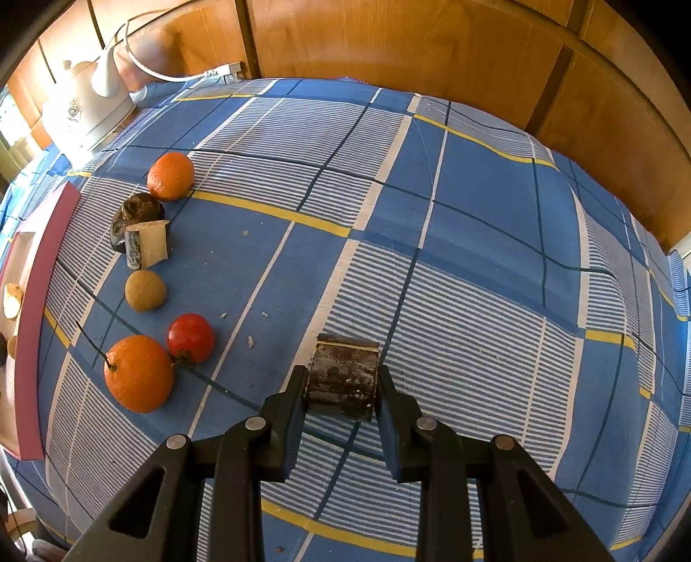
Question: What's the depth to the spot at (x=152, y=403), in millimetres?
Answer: 102

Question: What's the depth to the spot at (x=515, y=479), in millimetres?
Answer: 49

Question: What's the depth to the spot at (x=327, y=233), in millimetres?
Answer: 154

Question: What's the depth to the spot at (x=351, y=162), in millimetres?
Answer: 177

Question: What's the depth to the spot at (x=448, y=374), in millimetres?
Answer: 125

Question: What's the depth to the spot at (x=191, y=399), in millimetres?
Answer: 120

